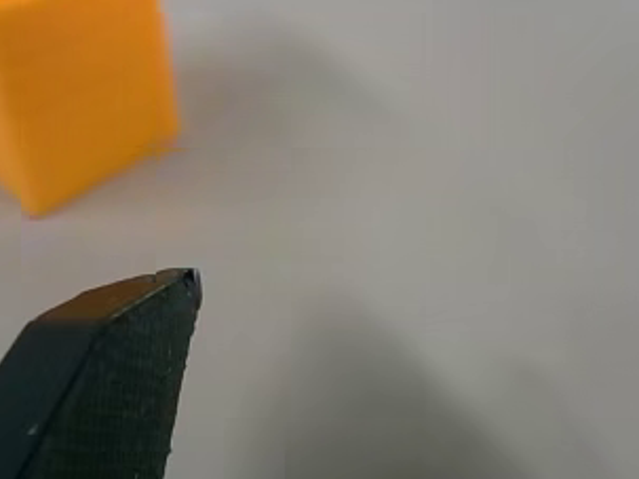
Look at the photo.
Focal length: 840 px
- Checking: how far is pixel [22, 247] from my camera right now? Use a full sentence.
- The distance from the camera to pixel [22, 247] comes out to 13.6 centimeters.
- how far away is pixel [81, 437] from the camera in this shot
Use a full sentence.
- Measured from the camera, pixel [81, 437] is 7.1 centimeters away.
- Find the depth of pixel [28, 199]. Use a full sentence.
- The depth of pixel [28, 199] is 14.2 centimeters.
